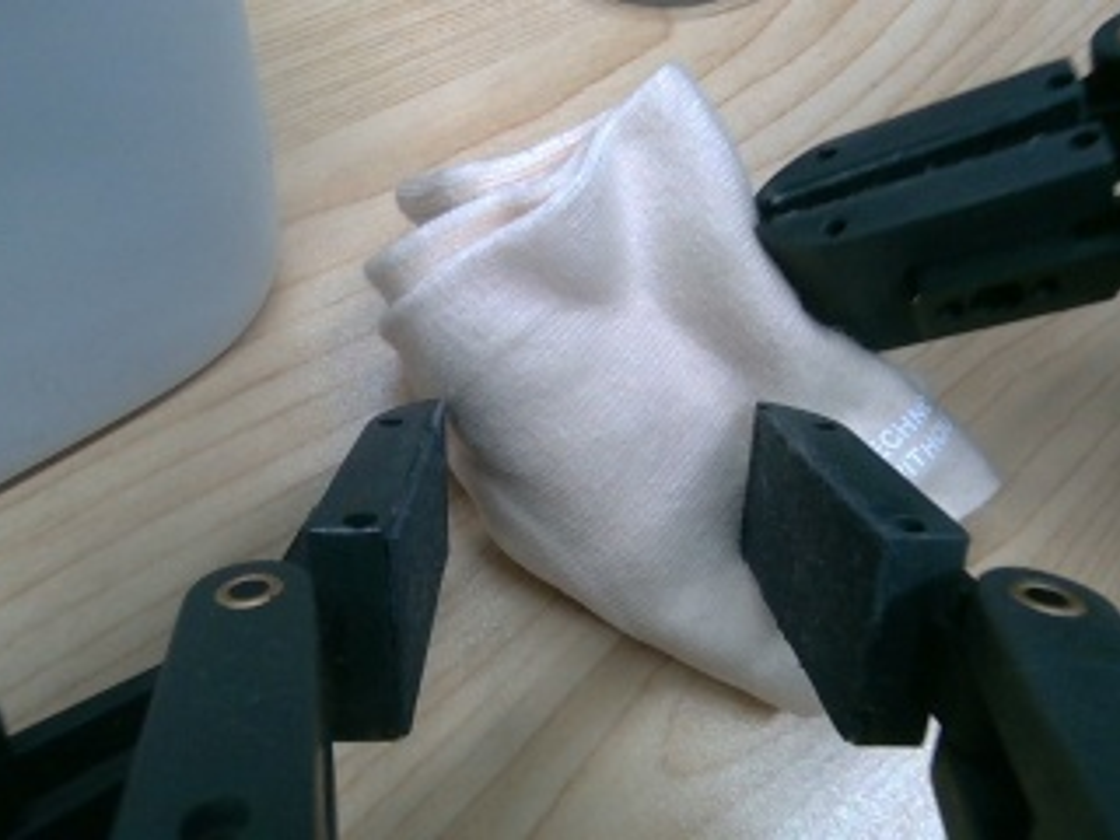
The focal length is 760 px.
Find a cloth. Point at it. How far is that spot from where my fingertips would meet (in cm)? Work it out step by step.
Where the fingertips would meet: pixel (590, 471), depth ≈ 11.4 cm
Cloth: pixel (624, 383), depth ≈ 9.1 cm
Ahead = object depth − fingertip depth = 9.1 − 11.4 = -2.3 cm
Right of the fingertips ≈ 0.2 cm
Down from the fingertips ≈ -1.2 cm
Total distance = √(ahead² + right² + down²) = √((-2.3)² + 0.2² + (-1.2)²) = 2.6 cm
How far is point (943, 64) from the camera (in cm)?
18.9
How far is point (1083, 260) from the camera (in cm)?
8.5
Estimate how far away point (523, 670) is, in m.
0.110
